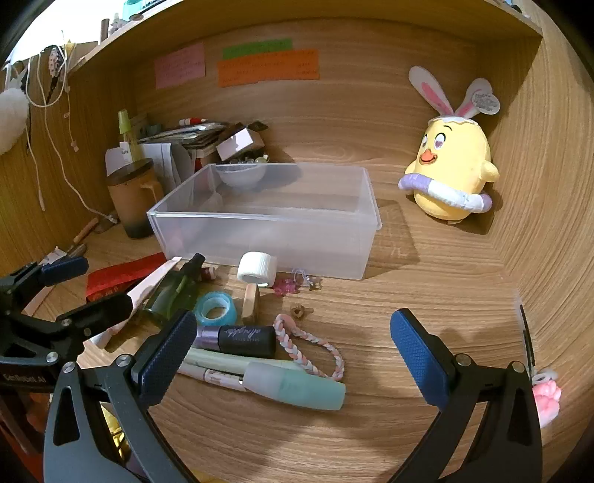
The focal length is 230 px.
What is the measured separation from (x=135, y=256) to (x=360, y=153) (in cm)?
44.5

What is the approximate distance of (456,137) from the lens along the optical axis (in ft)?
0.795

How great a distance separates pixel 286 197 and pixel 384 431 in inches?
13.31

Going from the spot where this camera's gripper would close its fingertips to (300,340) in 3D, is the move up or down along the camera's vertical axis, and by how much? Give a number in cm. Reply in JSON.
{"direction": "down", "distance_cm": 4.7}

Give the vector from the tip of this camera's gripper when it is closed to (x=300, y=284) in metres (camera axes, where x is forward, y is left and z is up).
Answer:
(0.114, -0.007, -0.004)

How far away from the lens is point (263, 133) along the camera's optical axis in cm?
43.2

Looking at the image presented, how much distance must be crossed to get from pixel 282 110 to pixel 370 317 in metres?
0.397

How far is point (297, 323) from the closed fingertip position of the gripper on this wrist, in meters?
0.084

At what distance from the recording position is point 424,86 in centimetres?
28.0

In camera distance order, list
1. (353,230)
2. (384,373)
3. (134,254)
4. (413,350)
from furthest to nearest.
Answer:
(134,254), (353,230), (384,373), (413,350)

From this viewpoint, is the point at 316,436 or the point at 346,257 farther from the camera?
the point at 346,257

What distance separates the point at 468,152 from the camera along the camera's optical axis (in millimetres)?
234

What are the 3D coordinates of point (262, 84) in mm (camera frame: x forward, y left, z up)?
(366, 60, 318)

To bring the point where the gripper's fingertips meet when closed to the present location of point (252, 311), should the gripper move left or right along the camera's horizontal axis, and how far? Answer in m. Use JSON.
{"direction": "left", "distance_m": 0.036}

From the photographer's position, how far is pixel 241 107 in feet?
1.324

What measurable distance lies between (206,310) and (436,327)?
230 mm

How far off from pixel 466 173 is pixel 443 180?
0.125 ft

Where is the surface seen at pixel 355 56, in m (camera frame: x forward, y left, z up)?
(0.298, -0.113, 0.345)

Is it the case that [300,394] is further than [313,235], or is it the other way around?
[313,235]

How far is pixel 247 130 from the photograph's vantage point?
372mm

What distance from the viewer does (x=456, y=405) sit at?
42mm

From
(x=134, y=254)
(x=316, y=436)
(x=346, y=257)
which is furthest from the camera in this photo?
(x=134, y=254)

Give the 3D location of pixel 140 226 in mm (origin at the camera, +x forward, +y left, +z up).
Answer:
(312, 246, 32)

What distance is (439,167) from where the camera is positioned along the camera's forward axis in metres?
0.269

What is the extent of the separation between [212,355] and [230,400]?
4.1 centimetres

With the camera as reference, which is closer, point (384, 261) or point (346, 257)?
point (346, 257)

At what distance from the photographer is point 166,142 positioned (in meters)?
0.321
